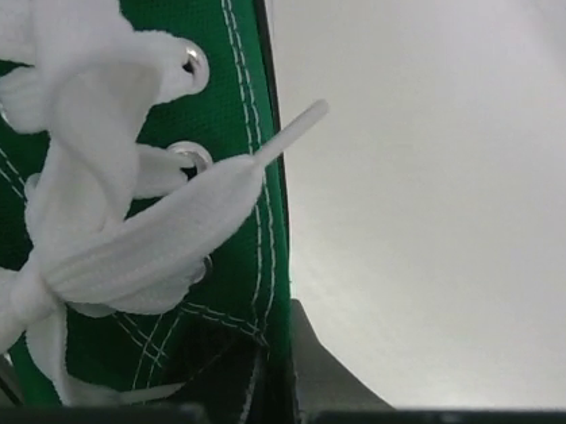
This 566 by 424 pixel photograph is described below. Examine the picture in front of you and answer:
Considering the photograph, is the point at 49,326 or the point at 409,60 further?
the point at 409,60

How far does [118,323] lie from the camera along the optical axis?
0.358 ft

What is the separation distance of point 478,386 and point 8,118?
16.8cm

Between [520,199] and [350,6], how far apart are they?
8.5 cm

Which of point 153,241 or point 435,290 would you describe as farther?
point 435,290

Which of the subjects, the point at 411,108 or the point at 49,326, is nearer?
the point at 49,326

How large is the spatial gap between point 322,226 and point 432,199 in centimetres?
3.8

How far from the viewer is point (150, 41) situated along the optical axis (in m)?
0.101

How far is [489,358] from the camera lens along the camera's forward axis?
0.184 m

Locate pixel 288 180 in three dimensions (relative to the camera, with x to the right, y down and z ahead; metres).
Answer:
(0.002, -0.009, 0.158)

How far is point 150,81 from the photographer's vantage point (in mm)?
96

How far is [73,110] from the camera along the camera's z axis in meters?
0.088

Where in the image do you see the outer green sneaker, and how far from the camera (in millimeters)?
[233, 116], 113 millimeters

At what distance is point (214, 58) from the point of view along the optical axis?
111 millimetres

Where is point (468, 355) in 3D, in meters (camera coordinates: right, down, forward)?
(0.065, 0.050, 0.182)

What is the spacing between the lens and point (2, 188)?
0.365ft

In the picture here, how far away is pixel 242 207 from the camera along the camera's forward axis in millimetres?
94

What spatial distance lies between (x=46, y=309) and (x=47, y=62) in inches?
1.68
